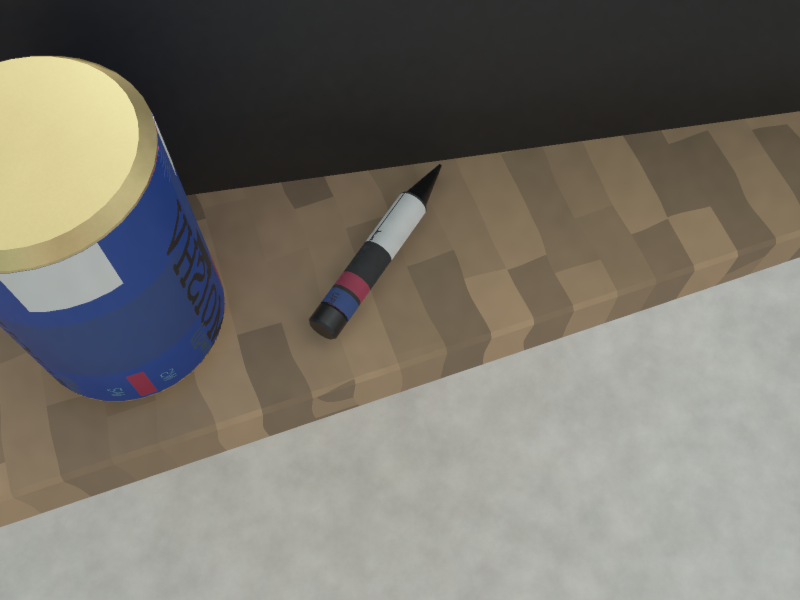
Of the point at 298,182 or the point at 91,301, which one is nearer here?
the point at 91,301

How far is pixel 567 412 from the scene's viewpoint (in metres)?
1.29

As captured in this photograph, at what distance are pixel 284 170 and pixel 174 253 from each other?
10.1 cm

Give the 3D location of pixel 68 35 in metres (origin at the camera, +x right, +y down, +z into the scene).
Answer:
(-0.107, -0.085, 0.262)

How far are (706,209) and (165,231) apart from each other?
227mm

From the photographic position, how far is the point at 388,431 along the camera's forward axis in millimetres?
1274

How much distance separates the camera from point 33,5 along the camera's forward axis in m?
0.25

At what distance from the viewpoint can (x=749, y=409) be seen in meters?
1.29

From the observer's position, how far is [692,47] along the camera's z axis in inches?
12.57

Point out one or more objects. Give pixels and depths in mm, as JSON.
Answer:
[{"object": "can", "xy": [98, 235], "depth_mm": 217}]

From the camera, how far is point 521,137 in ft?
1.16

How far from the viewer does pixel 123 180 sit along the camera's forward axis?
0.22m

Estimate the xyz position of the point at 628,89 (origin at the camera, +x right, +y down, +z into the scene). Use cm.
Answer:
(9.4, -8.7, 33.6)

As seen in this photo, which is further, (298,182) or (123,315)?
(298,182)

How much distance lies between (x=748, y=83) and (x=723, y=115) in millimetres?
21

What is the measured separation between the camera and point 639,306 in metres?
0.35

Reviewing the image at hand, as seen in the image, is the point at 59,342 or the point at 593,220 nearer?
the point at 59,342

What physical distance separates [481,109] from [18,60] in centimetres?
17.2
